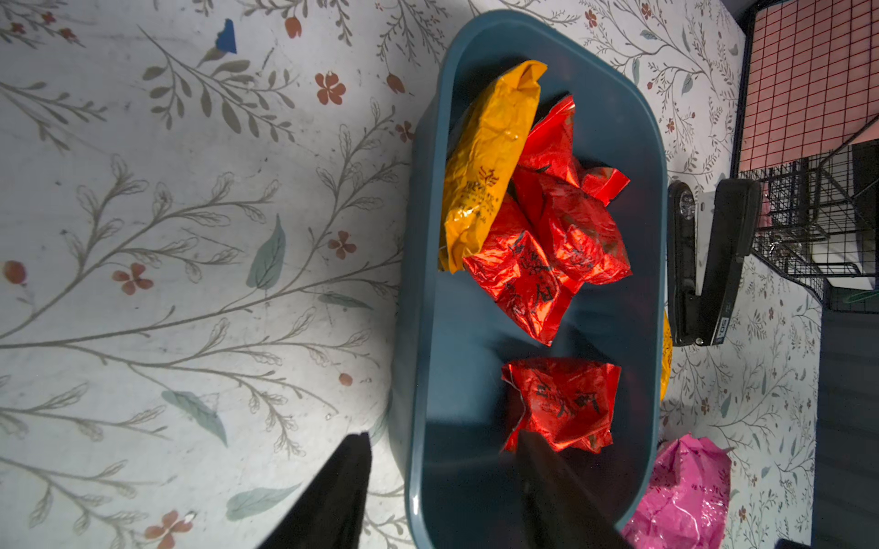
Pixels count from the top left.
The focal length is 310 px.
Q1. Lateral avoidance of the storage box at pixel 475,333: which direction should the gripper move?
A1. left

Q2. Does the distance from the fingertips to the lone red sachet at pixel 561,403, in a straight line, come to more than 0.3 m? Reply YES or NO.
A2. NO.

